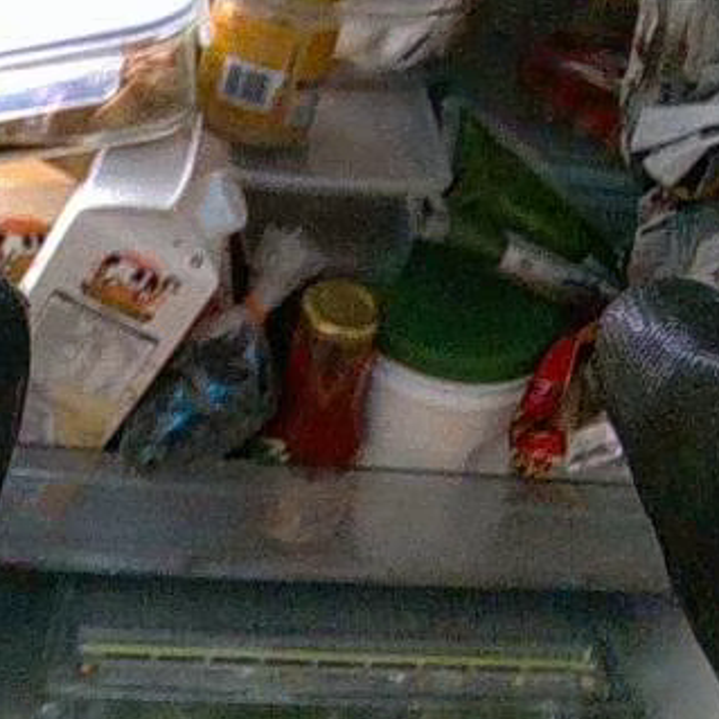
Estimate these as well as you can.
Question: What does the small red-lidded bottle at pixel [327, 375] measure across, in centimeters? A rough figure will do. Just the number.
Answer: 4

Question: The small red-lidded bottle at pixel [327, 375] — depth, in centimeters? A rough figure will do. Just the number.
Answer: 44

